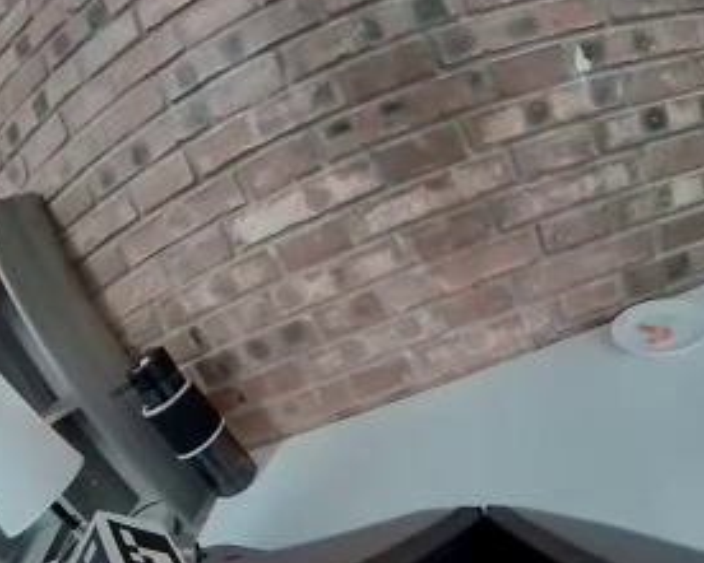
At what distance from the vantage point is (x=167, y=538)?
27.1cm

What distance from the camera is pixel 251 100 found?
52.8cm

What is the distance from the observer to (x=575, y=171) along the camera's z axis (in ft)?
1.55

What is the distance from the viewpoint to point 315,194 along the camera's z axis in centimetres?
55.1

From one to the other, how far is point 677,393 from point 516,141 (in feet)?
1.28

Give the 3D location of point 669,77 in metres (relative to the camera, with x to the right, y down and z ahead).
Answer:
(0.427, -0.316, 0.401)

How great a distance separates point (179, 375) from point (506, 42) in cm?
65.7

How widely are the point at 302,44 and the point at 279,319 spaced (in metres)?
0.39

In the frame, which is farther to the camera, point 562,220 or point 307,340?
point 307,340

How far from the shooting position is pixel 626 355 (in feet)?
1.42

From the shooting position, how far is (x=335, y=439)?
614 millimetres

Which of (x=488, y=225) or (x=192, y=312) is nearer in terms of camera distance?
(x=488, y=225)

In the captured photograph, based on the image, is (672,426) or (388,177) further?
(388,177)

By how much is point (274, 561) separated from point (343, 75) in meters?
0.54

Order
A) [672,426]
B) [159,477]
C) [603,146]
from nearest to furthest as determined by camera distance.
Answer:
[672,426]
[603,146]
[159,477]

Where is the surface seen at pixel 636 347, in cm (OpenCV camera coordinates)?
(38.3, 8.8, 42.5)

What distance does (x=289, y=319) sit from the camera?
616 millimetres

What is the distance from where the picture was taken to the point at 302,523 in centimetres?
47.0

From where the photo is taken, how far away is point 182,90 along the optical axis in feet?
1.77

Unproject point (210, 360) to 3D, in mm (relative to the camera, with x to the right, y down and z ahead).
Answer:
(-242, 128, 666)

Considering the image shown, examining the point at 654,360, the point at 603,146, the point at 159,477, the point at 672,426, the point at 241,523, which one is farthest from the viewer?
the point at 159,477

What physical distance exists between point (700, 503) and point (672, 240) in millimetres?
423

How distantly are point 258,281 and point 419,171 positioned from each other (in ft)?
0.94
